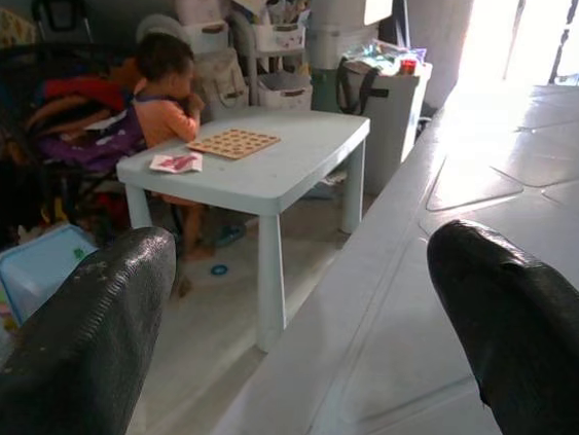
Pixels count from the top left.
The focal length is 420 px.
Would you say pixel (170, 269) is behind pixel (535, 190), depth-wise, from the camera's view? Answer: No
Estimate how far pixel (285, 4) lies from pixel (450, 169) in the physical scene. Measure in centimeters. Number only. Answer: 132.7
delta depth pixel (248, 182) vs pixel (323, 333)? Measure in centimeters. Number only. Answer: 76.9
